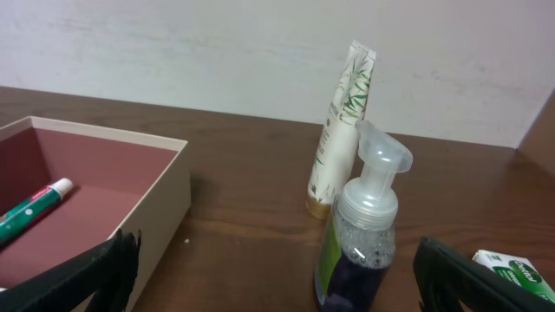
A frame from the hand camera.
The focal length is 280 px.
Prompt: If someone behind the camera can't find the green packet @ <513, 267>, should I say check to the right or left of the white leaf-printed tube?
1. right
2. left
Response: 1. right

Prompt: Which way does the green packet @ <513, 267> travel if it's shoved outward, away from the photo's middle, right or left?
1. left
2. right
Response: 2. right

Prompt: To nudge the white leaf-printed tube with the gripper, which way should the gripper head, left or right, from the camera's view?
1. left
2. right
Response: 2. right

